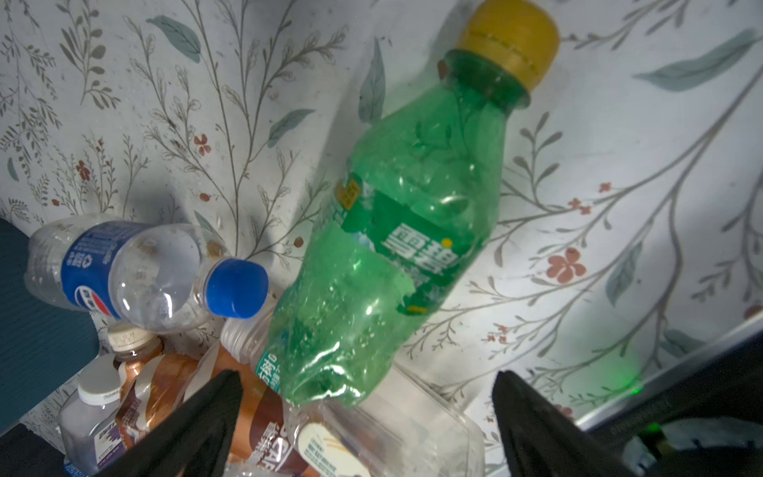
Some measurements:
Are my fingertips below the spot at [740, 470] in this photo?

no

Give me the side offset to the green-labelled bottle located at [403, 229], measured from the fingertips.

1.2 cm right

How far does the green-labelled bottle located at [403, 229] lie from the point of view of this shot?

8.5 cm

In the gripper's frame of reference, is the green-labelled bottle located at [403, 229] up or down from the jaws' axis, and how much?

5.0 cm up

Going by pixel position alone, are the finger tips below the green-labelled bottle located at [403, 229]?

yes

